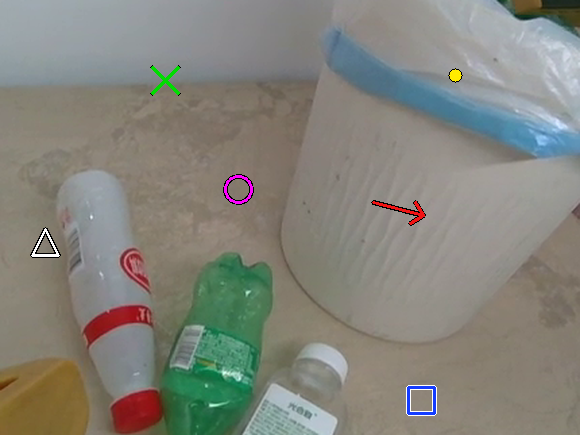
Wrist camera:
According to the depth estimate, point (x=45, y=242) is 45.9 centimetres from the camera.
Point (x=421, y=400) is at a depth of 44.0 centimetres.
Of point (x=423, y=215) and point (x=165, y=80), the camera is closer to point (x=423, y=215).
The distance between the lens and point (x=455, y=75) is 28.1 centimetres.
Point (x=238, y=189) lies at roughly 57.0 centimetres from the camera.
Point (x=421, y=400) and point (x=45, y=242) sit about 34.1 centimetres from each other.
